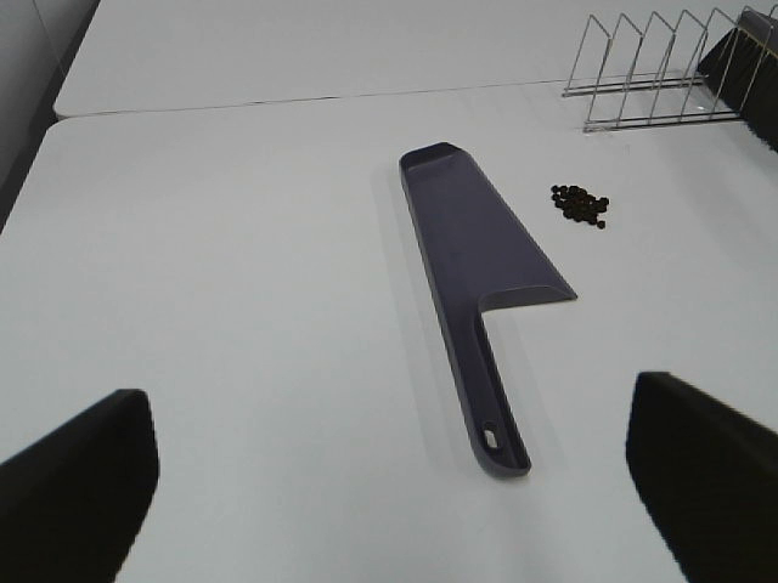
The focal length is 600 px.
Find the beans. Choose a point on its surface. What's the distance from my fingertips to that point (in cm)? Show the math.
Where the fingertips would meet: pixel (386, 422), depth ≈ 12.1 cm
Beans: pixel (582, 204), depth ≈ 54.3 cm
Ahead = object depth - fingertip depth = 54.3 - 12.1 = 42.2 cm
Right of the fingertips ≈ 17.7 cm
Down from the fingertips ≈ -8.6 cm
Distance = sqrt(ahead^2 + right^2 + down^2) = sqrt(42.2^2 + 17.7^2 + (-8.6)^2) = 46.6 cm
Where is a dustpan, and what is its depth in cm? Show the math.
Pixel: (480, 255)
Edges: (439, 320), (569, 286)
Size in the image = sqrt((569 - 439)^2 + (320 - 286)^2) = 134 px
Physical size ≈ 11.0 cm
Depth = focal length * physical size / size in the image = 600 * 11.0 / 134 = 49.3 cm
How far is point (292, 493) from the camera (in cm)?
36.6
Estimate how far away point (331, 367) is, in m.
0.427
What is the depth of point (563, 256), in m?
0.500
